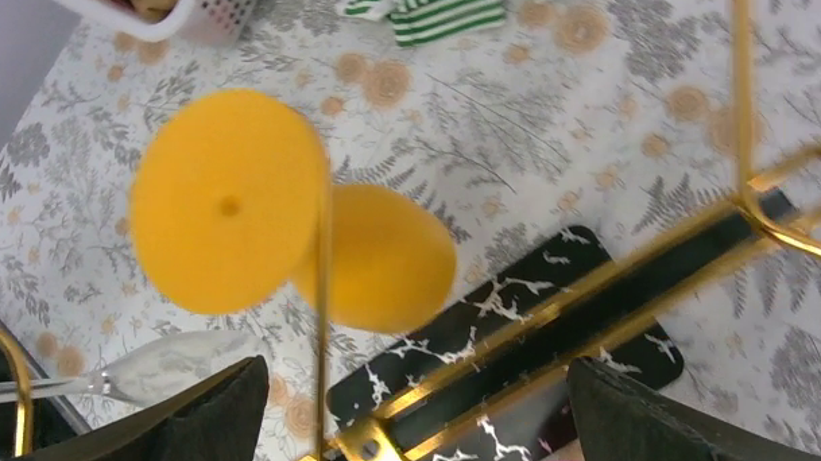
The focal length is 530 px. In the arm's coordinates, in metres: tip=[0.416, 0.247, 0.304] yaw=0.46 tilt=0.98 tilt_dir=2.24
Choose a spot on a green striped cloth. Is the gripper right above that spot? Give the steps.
Green striped cloth: pixel (430, 3)
Spot straight below the gripper: (435, 362)
Gap right in the picture ≈ -0.075 m
Gap up in the picture ≈ 0.293 m
Picture right, in the arm's axes = (cos(yaw), sin(yaw)) = (cos(0.46), sin(0.46)) = (0.896, 0.444)
Picture up, in the arm's axes = (-sin(yaw), cos(yaw)) = (-0.444, 0.896)
Move = gap right · picture right + gap up · picture up = -0.075 · (0.896, 0.444) + 0.293 · (-0.444, 0.896) = (-0.197, 0.229) m
Target = tip + move = (0.416, 0.247) + (-0.197, 0.229) = (0.219, 0.476) m
Distance to move = √((-0.197)² + 0.229²) = 0.302 m
Lined up (within 0.02 m)? 0.302 ≥ 0.02, so no
